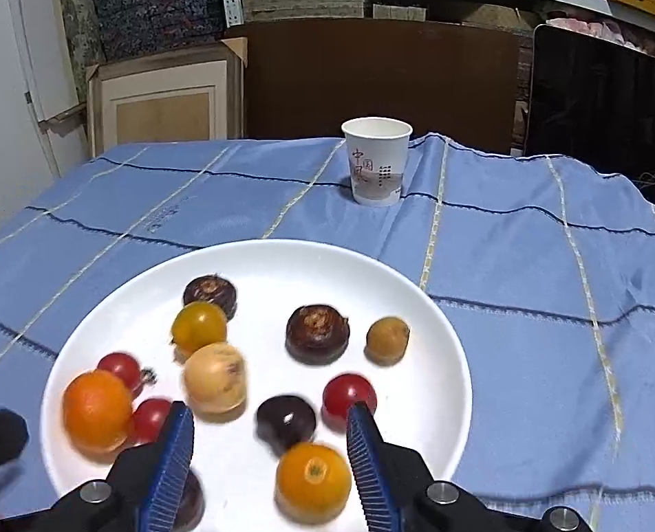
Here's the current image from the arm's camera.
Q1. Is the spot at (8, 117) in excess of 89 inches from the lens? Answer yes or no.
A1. no

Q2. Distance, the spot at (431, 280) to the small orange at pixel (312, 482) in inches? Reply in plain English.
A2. The distance of the spot at (431, 280) from the small orange at pixel (312, 482) is about 8.8 inches.

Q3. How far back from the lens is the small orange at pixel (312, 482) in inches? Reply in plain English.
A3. By my estimate, the small orange at pixel (312, 482) is 6.7 inches from the camera.

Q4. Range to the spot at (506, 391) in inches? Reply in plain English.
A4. From the viewpoint of this photo, the spot at (506, 391) is 10.2 inches away.

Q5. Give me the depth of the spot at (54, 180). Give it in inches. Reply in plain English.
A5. The camera sees the spot at (54, 180) at a depth of 52.5 inches.

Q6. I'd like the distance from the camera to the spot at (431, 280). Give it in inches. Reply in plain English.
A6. The depth of the spot at (431, 280) is 14.0 inches.

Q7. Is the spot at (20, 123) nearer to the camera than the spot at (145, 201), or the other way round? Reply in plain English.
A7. Of the spot at (145, 201) and the spot at (20, 123), nearest the camera position is the spot at (145, 201).

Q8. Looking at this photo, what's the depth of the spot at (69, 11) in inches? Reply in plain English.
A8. The camera depth at the spot at (69, 11) is 46.0 inches.

